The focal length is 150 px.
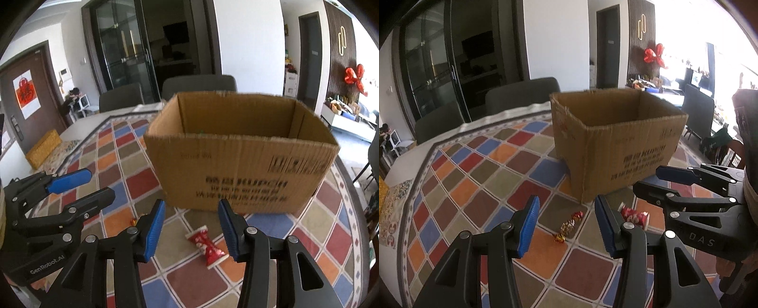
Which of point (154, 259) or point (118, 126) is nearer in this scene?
point (154, 259)

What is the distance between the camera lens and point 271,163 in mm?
134

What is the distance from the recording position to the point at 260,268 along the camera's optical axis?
4.7 cm

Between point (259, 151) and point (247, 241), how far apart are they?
0.284 feet

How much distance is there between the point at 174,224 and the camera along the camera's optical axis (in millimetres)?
230

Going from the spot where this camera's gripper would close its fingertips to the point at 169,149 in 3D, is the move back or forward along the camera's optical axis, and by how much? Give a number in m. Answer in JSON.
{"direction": "forward", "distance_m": 0.022}

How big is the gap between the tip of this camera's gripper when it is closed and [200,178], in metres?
0.050

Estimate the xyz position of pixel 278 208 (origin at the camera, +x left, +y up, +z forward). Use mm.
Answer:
(-135, -70, 192)

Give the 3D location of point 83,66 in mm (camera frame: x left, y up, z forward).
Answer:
(1446, 1306, 1221)

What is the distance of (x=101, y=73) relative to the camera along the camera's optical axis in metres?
1.383

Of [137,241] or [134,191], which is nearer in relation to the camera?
[137,241]

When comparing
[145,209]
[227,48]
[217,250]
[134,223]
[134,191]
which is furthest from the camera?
[227,48]

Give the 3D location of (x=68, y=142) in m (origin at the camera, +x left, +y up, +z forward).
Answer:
(0.670, 0.113, 0.577)

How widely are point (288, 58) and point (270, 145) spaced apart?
414.2 cm

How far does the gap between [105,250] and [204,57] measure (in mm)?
1606

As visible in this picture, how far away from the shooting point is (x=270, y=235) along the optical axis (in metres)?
0.188

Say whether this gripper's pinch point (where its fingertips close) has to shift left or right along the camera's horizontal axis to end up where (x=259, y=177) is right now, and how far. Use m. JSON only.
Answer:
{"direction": "right", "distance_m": 0.075}

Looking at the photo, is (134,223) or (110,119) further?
(110,119)

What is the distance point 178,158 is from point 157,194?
14.8 centimetres

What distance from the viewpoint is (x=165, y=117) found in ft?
0.663

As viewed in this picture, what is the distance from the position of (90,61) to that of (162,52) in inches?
82.08

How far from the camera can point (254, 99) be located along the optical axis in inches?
8.77

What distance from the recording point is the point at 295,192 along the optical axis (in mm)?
159

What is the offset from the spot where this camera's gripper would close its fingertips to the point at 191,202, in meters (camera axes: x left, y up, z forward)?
(0.001, -0.025, 0.094)

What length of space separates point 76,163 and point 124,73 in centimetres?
155.0

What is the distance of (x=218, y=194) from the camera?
0.192 m

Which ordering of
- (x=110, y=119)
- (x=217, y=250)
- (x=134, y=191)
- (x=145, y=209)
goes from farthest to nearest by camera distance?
(x=110, y=119) > (x=134, y=191) > (x=145, y=209) > (x=217, y=250)
